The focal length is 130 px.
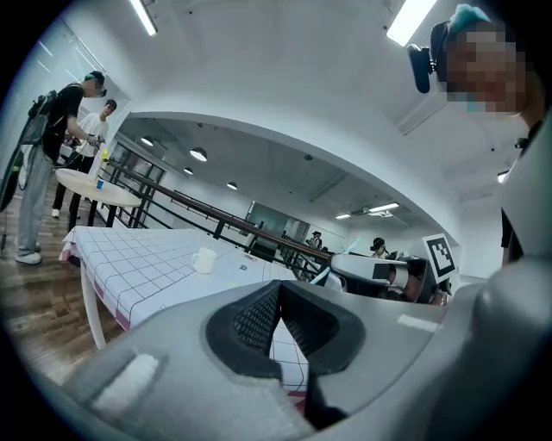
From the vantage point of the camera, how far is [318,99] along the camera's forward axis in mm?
1539

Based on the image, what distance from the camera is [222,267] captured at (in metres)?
0.64

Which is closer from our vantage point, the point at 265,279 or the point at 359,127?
the point at 265,279

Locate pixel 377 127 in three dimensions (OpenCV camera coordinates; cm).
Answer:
(159.9, -146.7, 152.3)

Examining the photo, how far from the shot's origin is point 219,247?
0.94 m

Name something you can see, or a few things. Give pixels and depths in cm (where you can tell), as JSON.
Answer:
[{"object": "straw", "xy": [323, 275]}, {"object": "cup", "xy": [204, 261], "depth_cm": 48.2}]

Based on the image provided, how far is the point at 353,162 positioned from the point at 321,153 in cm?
41.0

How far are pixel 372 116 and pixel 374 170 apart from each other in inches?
43.39

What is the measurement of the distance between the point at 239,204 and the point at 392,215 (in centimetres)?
606.8

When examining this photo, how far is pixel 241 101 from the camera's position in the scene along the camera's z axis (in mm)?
1462

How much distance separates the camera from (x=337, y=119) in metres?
1.51

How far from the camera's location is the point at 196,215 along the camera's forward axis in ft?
22.04

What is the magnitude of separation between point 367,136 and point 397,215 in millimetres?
3340

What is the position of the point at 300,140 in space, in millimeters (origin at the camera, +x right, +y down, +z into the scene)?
(276, -927, 1410)

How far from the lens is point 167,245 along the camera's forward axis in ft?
1.78

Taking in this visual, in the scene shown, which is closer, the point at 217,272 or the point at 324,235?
the point at 217,272

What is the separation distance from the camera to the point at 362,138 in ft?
4.90

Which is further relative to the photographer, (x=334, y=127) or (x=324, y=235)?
(x=324, y=235)
